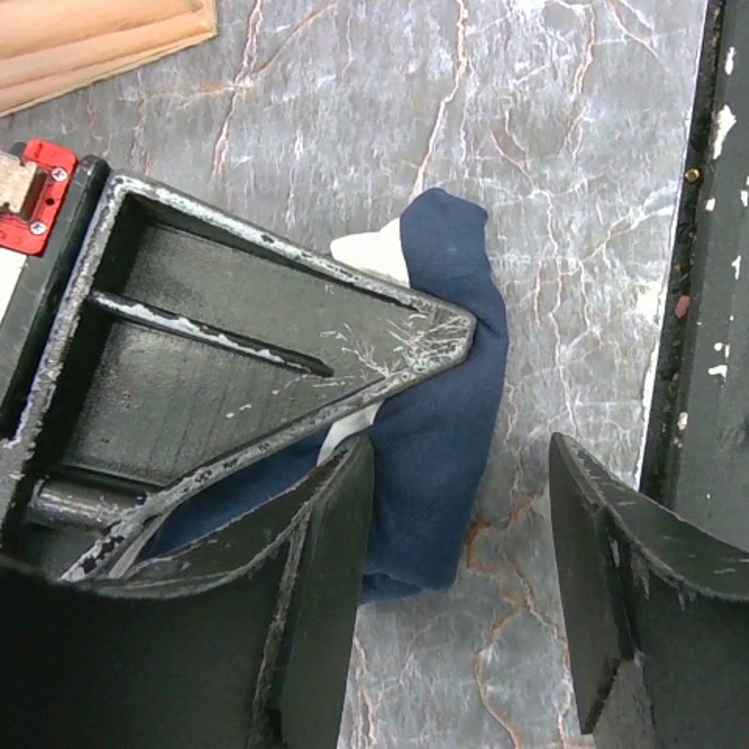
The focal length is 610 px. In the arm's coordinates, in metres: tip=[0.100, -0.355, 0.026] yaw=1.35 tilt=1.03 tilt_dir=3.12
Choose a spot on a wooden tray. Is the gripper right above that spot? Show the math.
Wooden tray: pixel (69, 38)
Going straight down, the gripper lands at: (463, 453)
Error right in the image: about -0.123 m
Error up in the image: about 0.129 m
Image right, in the arm's axes = (cos(yaw), sin(yaw)) = (cos(1.35), sin(1.35)) = (0.219, 0.976)
Image up, in the arm's axes = (-sin(yaw), cos(yaw)) = (-0.976, 0.219)
Move = error right * image right + error up * image up = -0.123 * (0.219, 0.976) + 0.129 * (-0.976, 0.219) = (-0.153, -0.092) m
Target = tip + move = (0.100, -0.355) + (-0.153, -0.092) = (-0.053, -0.447) m
Length of the move = sqrt((-0.153)^2 + (-0.092)^2) = 0.179 m
Lined up (within 0.02 m)? 0.179 >= 0.02, so no
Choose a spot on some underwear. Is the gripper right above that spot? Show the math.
Underwear: pixel (447, 392)
Going straight down, the gripper lands at: (463, 453)
Error right in the image: about -0.002 m
Error up in the image: about 0.015 m
Image right, in the arm's axes = (cos(yaw), sin(yaw)) = (cos(1.35), sin(1.35)) = (0.219, 0.976)
Image up, in the arm's axes = (-sin(yaw), cos(yaw)) = (-0.976, 0.219)
Move = error right * image right + error up * image up = -0.002 * (0.219, 0.976) + 0.015 * (-0.976, 0.219) = (-0.015, 0.001) m
Target = tip + move = (0.100, -0.355) + (-0.015, 0.001) = (0.085, -0.354) m
Length of the move = sqrt((-0.015)^2 + 0.001^2) = 0.015 m
Lined up (within 0.02 m)? 0.015 < 0.02, so yes
